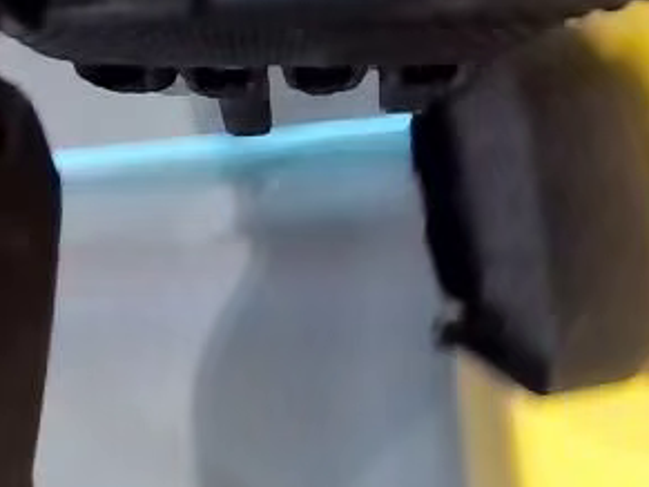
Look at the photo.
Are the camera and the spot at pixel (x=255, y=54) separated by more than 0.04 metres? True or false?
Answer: true
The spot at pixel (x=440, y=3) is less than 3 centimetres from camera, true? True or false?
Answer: false
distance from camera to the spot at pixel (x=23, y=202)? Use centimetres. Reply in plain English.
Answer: The depth of the spot at pixel (x=23, y=202) is 6.2 centimetres.
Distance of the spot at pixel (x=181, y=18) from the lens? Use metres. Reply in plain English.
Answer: From where the picture was taken, the spot at pixel (x=181, y=18) is about 0.063 metres away.
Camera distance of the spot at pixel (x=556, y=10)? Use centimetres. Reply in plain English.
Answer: The depth of the spot at pixel (x=556, y=10) is 6.4 centimetres.
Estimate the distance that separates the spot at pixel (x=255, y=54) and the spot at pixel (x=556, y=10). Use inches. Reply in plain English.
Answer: The 3D distance between the spot at pixel (x=255, y=54) and the spot at pixel (x=556, y=10) comes to 1.1 inches.
